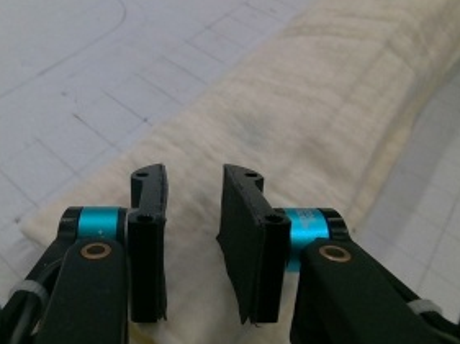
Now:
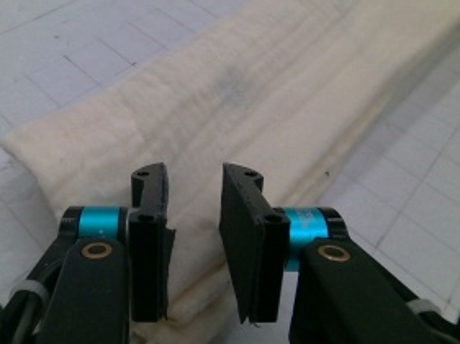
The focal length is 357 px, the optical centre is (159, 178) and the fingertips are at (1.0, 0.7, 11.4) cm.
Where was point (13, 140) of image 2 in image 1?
[35, 226]
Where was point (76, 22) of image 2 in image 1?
[81, 75]
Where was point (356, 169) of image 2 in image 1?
[379, 222]
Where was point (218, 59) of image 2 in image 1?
[229, 111]
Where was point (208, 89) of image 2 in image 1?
[222, 143]
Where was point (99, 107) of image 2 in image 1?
[113, 176]
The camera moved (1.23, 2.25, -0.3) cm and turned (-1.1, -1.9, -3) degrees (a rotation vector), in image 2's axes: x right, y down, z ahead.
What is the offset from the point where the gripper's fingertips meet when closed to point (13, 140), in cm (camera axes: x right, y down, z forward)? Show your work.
Match in image 1: (35, 226)
Lens distortion: small
Without the rotation = (35, 226) rotated by (1.1, 1.9, 3) degrees = (46, 212)
Shift in y = 212 − 140 = 72 px
Pixels from centre = 212 − 178 = 34 px
Depth = (focal length × move down − pixels from centre × move ahead) ÷ shift = (357 × 2.25 − 34 × (-0.3)) ÷ 72 = (803.25 − (-10.2)) ÷ 72 = 813.45 ÷ 72 = 11.3 cm
Right of the camera = (x − centre x) × depth ÷ focal length = (13 − 159) × 11.3 ÷ 357 = -4.6 cm
Down from the camera = (y − centre y) × depth ÷ focal length = (140 − 178) × 11.3 ÷ 357 = -1.2 cm
From the fingertips = (right, down, depth) − fingertips = (-4.6, -1.2, 11.3) − (1.0, 0.7, 11.4) = (-5.6, -1.9, -0.1) cm
Between the fingers? no
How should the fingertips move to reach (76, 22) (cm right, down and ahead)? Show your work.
Match in image 1: (81, 75)
Lens distortion: small
Without the rotation = (81, 75) rotated by (1.1, 1.9, 3) degrees = (99, 65)
Shift in y = 65 − 22 = 43 px
Pixels from centre = 65 − 178 = -113 px
Depth = (focal length × move down − pixels from centre × move ahead) ÷ shift = (357 × 2.25 − (-113) × (-0.3)) ÷ 43 = (803.25 − 33.9) ÷ 43 = 769.35 ÷ 43 = 17.9 cm
Right of the camera = (x − centre x) × depth ÷ focal length = (76 − 159) × 17.9 ÷ 357 = -4.2 cm
Down from the camera = (y − centre y) × depth ÷ focal length = (22 − 178) × 17.9 ÷ 357 = -7.8 cm
From the fingertips = (right, down, depth) − fingertips = (-4.2, -7.8, 17.9) − (1.0, 0.7, 11.4) = (-5.2, -8.5, 6.5) cm
Between the fingers? no
